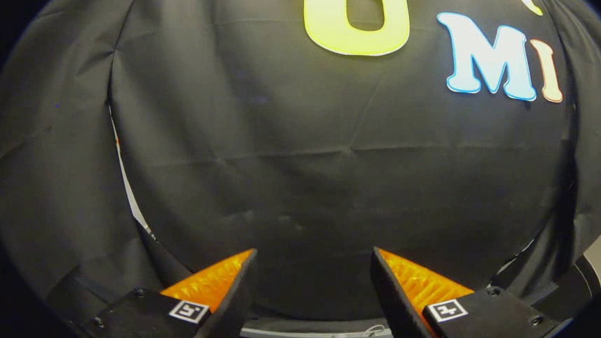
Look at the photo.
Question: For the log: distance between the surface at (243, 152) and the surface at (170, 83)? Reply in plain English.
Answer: About 0.263 m apart.

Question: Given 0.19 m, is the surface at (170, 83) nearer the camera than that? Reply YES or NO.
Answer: NO

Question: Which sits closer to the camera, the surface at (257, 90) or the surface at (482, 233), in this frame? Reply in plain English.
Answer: That would be the surface at (257, 90).

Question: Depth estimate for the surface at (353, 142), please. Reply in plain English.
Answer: Looks like 0.546 m.

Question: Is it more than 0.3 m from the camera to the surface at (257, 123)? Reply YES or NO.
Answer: YES

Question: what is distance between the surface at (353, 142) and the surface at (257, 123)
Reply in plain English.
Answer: That's roughly 0.235 m.

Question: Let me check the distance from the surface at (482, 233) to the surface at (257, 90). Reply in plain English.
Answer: They're about 0.876 m apart.

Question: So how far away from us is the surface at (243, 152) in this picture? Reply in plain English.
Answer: About 0.525 m.

